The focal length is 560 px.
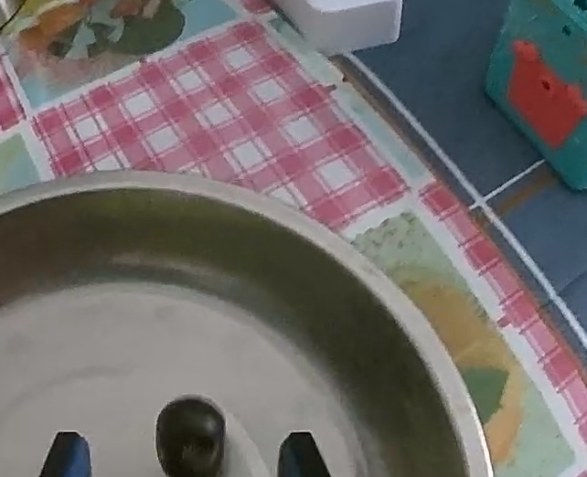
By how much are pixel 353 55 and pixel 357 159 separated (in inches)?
2.52

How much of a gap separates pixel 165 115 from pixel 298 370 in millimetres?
129

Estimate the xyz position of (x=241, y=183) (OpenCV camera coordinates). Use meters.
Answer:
(-0.020, -0.022, 0.224)

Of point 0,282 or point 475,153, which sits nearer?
point 0,282

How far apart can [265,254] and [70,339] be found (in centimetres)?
7.7

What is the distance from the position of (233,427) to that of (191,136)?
123 mm

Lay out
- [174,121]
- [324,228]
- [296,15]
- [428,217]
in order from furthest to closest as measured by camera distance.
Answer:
[296,15] → [174,121] → [428,217] → [324,228]

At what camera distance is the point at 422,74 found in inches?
10.13

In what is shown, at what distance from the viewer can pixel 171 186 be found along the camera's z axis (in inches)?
7.25

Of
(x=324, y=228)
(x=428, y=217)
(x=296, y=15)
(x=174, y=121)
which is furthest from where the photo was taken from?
(x=296, y=15)

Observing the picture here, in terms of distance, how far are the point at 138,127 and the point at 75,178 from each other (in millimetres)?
61

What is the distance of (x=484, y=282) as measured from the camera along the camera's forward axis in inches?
8.07

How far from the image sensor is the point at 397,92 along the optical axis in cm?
25.1

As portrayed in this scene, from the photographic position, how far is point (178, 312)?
19.3 centimetres

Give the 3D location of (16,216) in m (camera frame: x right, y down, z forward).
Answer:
(-0.097, -0.010, 0.181)

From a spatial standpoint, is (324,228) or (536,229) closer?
(324,228)

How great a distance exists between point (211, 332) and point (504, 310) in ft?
0.357

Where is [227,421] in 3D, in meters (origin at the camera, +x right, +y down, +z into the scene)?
(-0.021, 0.060, 0.177)

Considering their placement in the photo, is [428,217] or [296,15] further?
[296,15]

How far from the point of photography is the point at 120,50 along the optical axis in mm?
263

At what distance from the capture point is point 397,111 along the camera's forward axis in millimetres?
245

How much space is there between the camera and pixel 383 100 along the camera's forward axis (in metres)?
0.248

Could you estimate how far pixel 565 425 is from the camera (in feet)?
0.586
